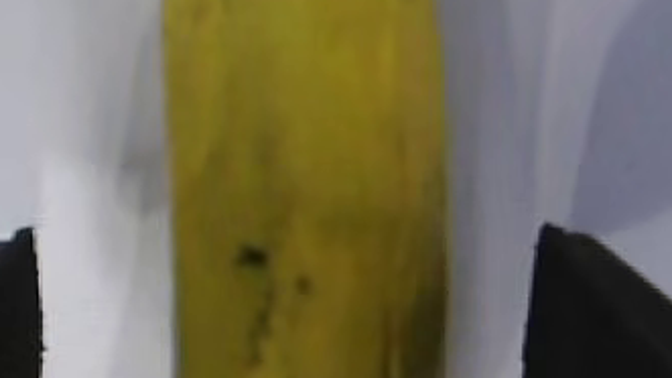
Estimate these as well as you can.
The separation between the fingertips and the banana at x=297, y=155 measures 2.4 cm.
